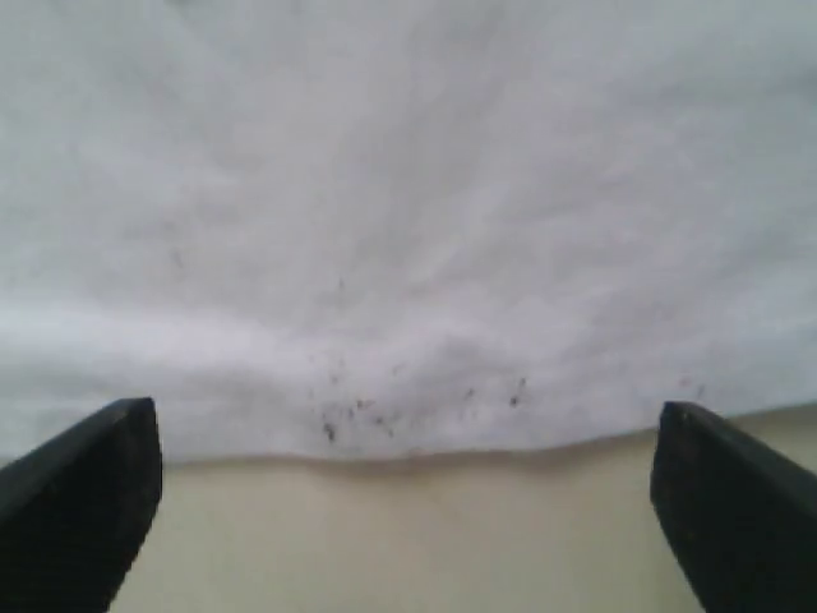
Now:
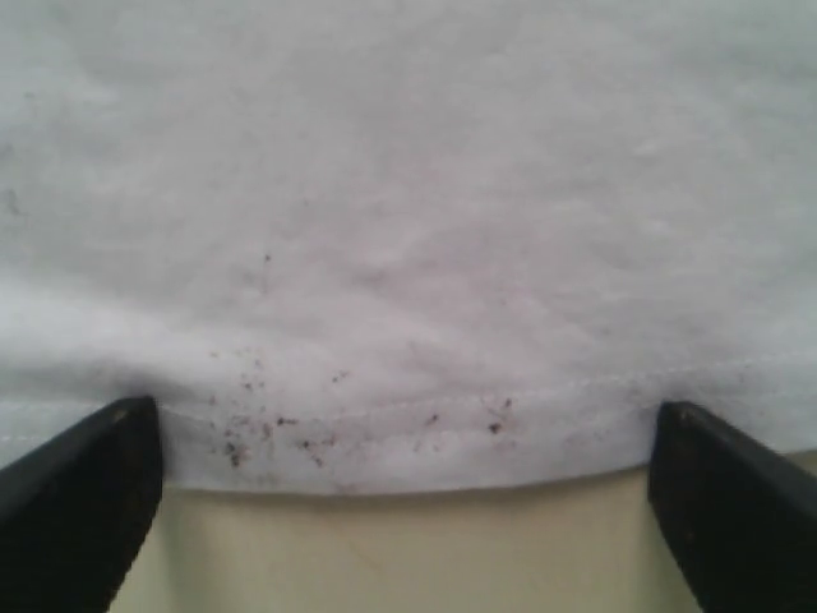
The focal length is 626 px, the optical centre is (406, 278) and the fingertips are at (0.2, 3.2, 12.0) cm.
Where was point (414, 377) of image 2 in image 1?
[453, 363]
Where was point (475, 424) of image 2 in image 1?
[500, 398]
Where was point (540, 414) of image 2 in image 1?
[550, 388]
